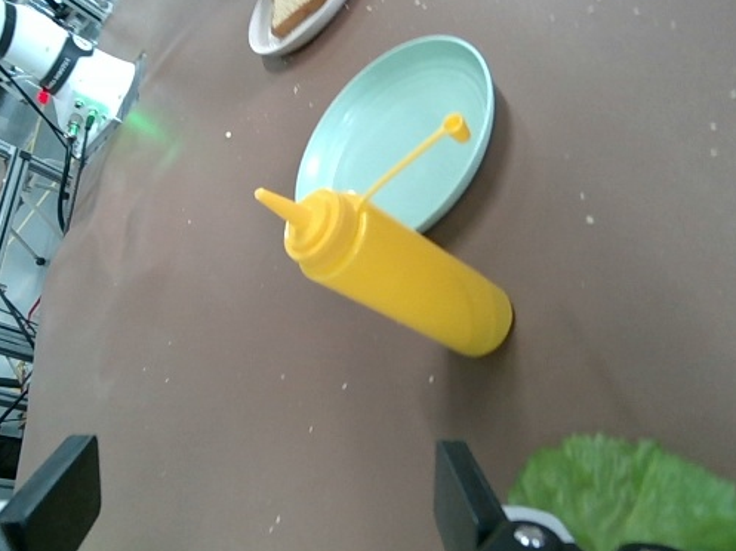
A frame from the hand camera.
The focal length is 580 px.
After turning this image 90 degrees to the right, is the lettuce located at x=618, y=492 in the bottom or top half? Answer in JSON.

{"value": "bottom"}

In the camera's view, would moving the gripper a little to the right bring it sideways nearer to the lettuce located at x=618, y=492? Answer in JSON.

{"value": "yes"}

Reading the picture downward from its upper edge, which comes last, the lettuce located at x=618, y=492 or the yellow squeeze bottle located at x=347, y=245? Answer in JSON.

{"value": "the lettuce"}

